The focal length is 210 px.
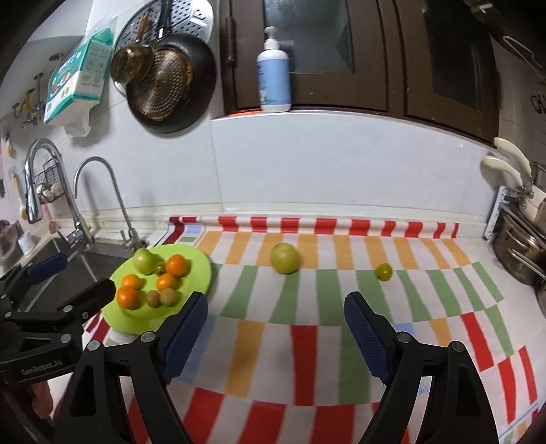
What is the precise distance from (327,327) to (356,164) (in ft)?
0.993

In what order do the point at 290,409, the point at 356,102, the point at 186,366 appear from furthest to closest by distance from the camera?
the point at 356,102 → the point at 186,366 → the point at 290,409

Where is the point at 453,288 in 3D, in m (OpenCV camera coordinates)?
(0.324, 0.114, 0.260)

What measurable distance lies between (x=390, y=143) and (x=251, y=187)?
0.303 metres

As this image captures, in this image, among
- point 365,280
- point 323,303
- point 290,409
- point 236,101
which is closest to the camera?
point 290,409

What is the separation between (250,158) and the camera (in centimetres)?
41.1

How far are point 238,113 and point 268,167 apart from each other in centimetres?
14.4

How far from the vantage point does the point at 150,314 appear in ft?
0.864

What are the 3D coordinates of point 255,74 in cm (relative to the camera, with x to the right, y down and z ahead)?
(-3.9, -32.4, 37.8)

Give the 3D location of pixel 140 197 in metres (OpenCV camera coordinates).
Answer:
(-0.362, -0.071, 0.494)

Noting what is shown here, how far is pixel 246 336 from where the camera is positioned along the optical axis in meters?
0.243

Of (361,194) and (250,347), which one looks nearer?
(250,347)

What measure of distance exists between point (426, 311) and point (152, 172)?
62.9cm

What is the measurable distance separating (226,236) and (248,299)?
19.3cm

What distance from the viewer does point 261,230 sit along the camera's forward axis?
1.512 feet

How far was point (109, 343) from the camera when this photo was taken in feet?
0.682

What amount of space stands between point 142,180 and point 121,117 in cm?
18.5

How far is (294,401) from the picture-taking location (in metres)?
0.162

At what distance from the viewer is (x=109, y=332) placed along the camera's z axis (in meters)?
0.225

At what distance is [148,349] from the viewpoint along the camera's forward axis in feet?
0.192

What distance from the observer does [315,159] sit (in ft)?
1.289

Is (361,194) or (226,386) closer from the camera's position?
(226,386)
